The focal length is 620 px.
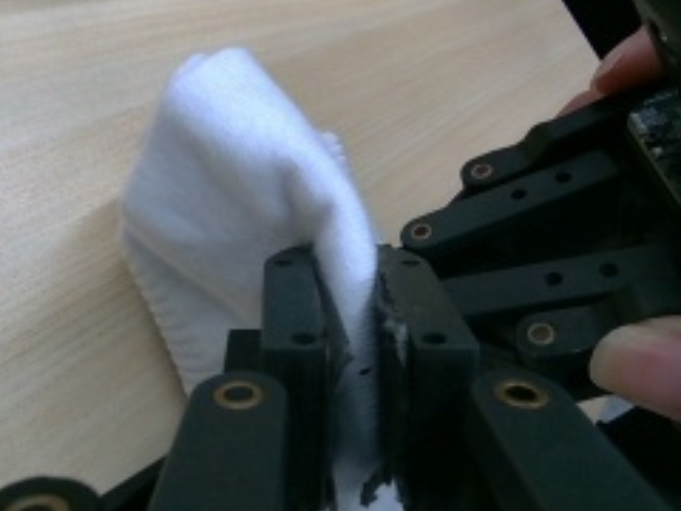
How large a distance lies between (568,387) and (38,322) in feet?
0.375

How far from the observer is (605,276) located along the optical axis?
12.5 cm

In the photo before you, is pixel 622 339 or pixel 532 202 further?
pixel 532 202

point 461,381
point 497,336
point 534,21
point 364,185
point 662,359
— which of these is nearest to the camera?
point 461,381

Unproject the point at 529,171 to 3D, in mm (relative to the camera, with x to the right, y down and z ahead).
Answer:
(45, -20, 151)

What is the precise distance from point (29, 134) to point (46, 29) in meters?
0.034

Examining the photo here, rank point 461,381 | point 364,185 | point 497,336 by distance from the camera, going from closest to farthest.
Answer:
point 461,381
point 497,336
point 364,185

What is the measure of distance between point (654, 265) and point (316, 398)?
0.082m

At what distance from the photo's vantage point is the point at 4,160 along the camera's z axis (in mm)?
142

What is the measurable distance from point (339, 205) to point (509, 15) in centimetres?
32.1

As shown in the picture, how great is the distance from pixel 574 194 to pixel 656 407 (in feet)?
0.165

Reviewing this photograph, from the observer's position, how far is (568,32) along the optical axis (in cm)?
42.1

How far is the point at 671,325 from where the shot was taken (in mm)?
110

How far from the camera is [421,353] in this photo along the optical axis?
7.0 centimetres

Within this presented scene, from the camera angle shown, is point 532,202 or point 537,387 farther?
point 532,202

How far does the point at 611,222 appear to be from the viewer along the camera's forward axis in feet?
0.480

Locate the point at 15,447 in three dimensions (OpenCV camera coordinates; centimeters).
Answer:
(-6.8, 4.0, 12.3)

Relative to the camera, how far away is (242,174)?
3.74 inches

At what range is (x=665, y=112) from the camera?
13.6 centimetres

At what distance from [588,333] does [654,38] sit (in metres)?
0.057

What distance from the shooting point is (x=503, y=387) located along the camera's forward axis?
0.071m

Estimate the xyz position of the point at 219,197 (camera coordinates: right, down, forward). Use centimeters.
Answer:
(-1.9, -0.9, 9.7)

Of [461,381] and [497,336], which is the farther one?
[497,336]
